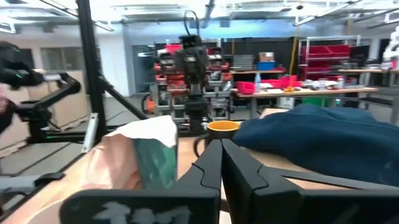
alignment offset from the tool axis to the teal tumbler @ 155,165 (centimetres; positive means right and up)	[-8.8, -14.9]
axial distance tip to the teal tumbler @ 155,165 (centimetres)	19.6
